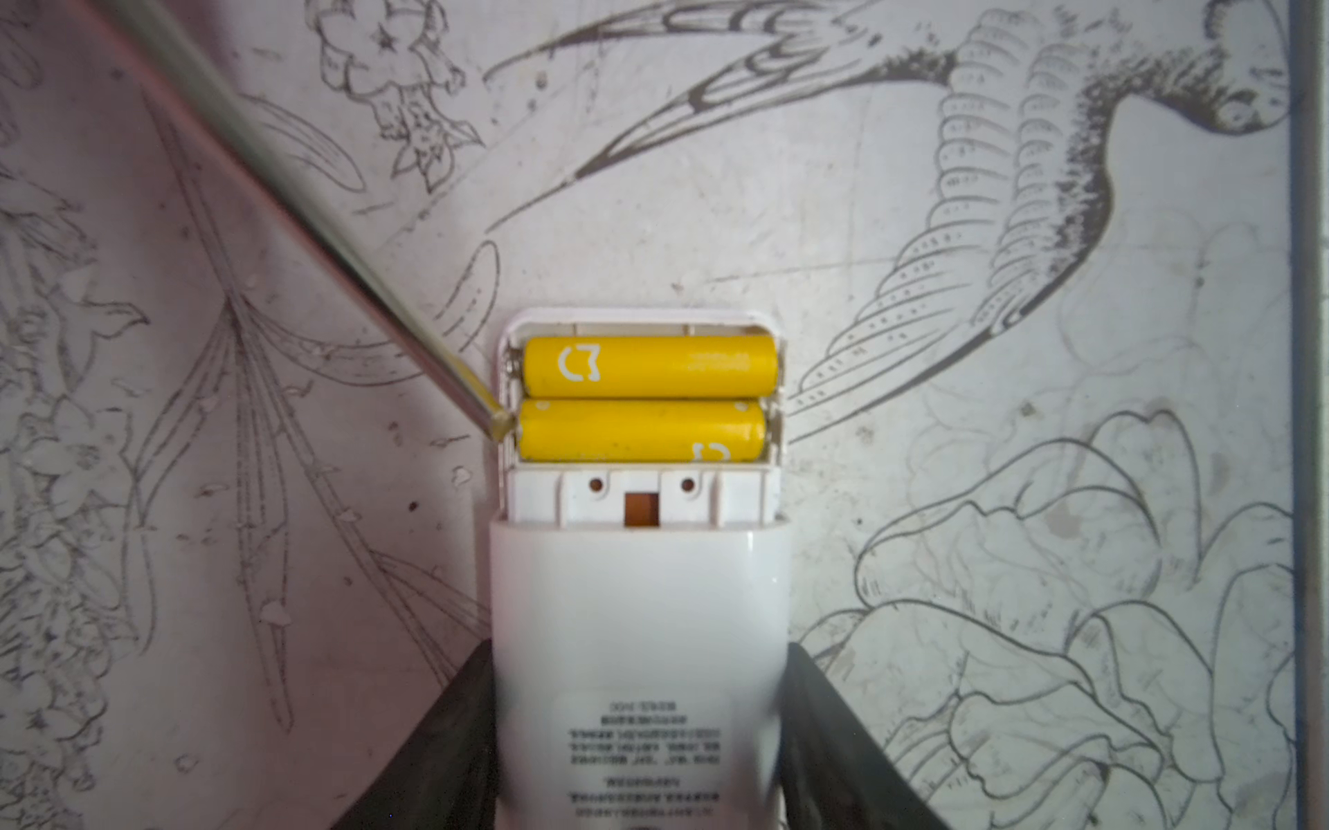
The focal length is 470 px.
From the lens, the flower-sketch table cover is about 9 centimetres away.
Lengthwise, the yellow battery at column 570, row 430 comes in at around 4 centimetres.
